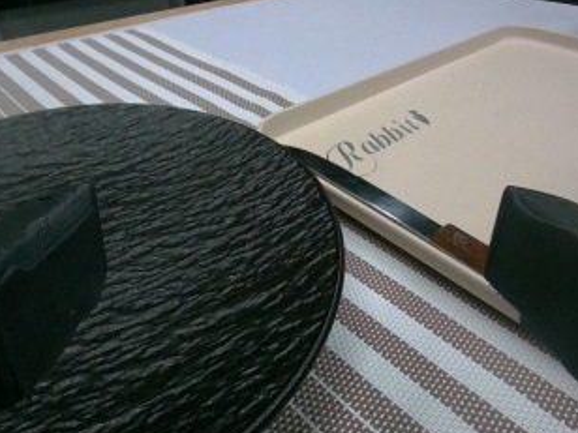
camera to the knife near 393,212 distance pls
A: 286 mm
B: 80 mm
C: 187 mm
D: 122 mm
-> C
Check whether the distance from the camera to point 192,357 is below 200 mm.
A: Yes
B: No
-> A
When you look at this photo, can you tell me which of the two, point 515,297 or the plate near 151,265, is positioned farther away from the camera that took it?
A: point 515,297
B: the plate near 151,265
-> B
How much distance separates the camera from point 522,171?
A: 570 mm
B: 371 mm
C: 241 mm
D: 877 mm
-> C
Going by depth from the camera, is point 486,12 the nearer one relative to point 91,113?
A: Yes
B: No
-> B
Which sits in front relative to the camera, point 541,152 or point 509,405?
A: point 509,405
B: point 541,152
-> A
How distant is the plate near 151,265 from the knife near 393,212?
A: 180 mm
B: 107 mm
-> B
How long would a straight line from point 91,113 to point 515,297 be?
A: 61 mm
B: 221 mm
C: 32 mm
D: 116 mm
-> B
